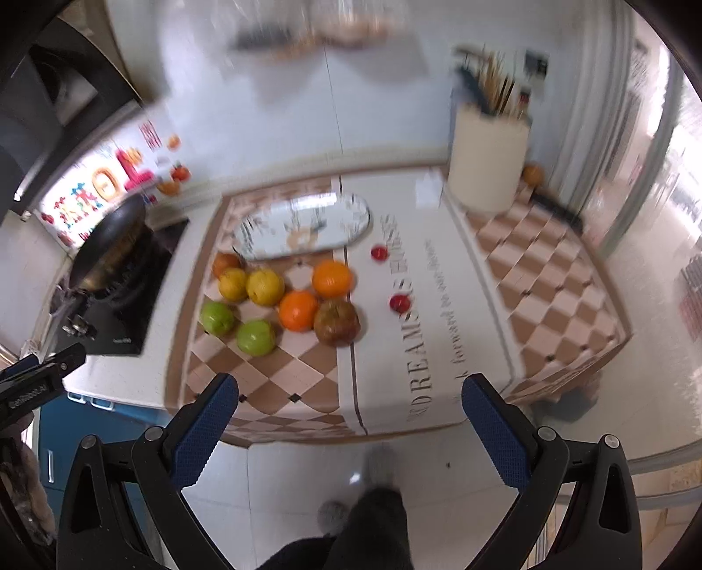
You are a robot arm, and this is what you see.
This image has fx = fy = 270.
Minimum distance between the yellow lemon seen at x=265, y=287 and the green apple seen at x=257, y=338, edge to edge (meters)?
Around 0.04 m.
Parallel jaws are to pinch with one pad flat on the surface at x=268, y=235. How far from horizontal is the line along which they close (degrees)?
Around 89°.
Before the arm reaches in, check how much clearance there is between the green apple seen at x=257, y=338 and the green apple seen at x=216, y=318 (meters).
Around 0.03 m.
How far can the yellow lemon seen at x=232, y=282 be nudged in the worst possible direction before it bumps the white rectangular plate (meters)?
Around 0.05 m.
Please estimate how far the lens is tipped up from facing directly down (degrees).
Around 36°.
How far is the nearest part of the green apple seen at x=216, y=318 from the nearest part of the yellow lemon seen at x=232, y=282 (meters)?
Around 0.02 m.
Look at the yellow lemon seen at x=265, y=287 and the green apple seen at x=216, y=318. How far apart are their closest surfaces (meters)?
Around 0.04 m.
